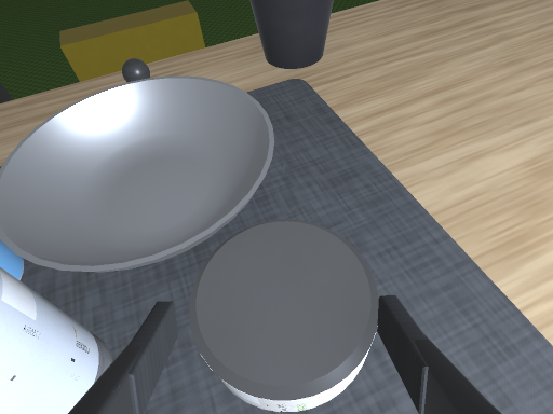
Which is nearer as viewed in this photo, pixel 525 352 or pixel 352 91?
pixel 525 352

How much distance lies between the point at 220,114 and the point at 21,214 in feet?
0.47

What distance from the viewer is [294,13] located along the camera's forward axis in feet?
0.96

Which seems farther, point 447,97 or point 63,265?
point 447,97

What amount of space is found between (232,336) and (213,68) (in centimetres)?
29.2

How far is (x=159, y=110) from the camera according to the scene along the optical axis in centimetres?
27.1

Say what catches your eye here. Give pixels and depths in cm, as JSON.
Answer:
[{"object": "cup", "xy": [293, 30], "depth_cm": 30.7}, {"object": "ball", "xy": [135, 70], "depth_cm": 32.3}, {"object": "can", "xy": [284, 314], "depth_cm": 14.7}, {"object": "bowl", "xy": [134, 174], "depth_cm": 25.4}]

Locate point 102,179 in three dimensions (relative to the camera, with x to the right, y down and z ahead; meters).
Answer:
(-0.127, -0.020, 0.251)

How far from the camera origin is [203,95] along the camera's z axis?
0.26 m

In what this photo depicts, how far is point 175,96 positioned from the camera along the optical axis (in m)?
0.27

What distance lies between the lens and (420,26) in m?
0.38

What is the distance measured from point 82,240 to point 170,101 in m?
0.12

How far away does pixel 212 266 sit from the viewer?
164 mm

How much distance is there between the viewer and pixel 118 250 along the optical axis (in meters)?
0.20

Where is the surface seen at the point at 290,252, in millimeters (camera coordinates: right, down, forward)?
(6, 22, 165)

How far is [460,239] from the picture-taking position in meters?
0.20

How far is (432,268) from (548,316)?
5.7cm

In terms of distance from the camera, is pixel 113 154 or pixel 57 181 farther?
pixel 113 154
